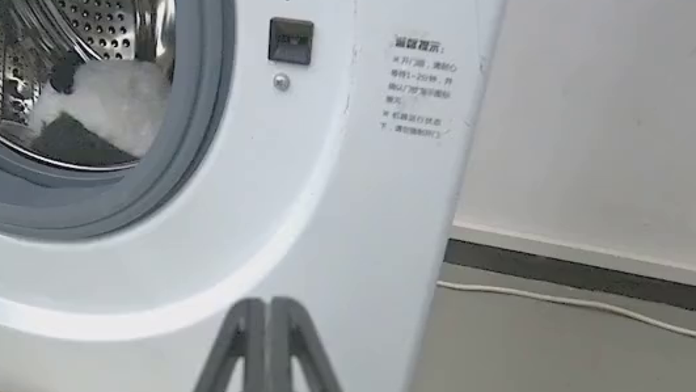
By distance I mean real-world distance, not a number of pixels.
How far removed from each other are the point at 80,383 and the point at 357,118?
0.330 metres

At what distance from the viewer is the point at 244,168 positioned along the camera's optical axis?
37.9 cm

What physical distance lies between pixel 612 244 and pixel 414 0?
72.8 centimetres

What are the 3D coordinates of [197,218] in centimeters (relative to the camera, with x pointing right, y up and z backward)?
(-9.7, -1.4, -40.5)

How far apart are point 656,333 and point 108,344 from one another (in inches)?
29.33

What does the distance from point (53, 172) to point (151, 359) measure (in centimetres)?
17.8

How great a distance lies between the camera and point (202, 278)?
1.388 ft

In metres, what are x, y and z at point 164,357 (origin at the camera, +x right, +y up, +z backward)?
(-0.134, -0.117, -0.446)

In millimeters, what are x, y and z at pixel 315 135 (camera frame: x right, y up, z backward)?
(-19, 33, -357)

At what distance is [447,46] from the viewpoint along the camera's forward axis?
1.000 ft

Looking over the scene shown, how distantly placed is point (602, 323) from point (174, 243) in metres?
0.688

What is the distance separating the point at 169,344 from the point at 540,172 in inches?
24.27

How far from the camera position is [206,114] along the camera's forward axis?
0.366 m

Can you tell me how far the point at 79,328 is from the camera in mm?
461

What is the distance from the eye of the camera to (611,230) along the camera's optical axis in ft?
3.025

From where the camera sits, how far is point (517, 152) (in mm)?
898

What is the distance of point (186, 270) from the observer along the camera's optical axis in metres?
0.425

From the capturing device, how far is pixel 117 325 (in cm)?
45.2
